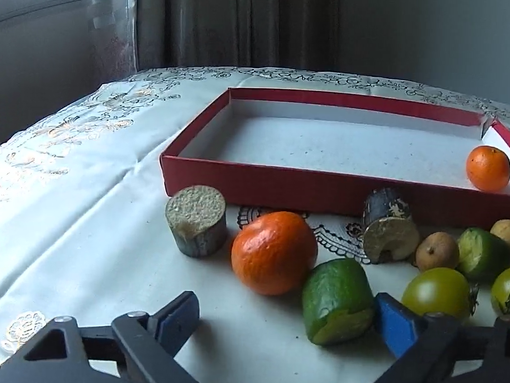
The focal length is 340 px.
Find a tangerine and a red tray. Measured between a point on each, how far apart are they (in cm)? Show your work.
Tangerine: at (274, 251), depth: about 15.5 cm
Red tray: at (279, 149), depth: about 30.6 cm
Difference across the image: about 7.7 cm
Depth difference = 30.6 - 15.5 = 15.1 cm
Straight-line distance = sqrt(difference across the image^2 + depth difference^2) = sqrt(7.7^2 + 15.1^2) = 16.9 cm
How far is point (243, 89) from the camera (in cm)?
36.6
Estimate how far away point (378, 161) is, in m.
0.30
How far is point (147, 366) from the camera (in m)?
0.07
